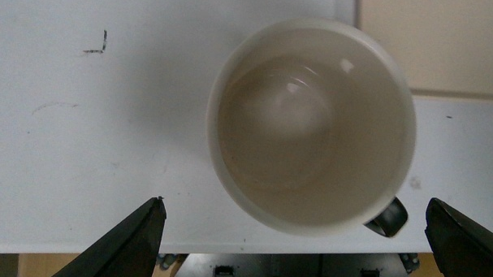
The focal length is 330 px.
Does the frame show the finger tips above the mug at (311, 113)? No.
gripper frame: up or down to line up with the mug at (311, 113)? Down.
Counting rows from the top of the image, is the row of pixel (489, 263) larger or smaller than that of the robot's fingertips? Larger.
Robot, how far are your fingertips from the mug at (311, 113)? Approximately 12.7 cm.
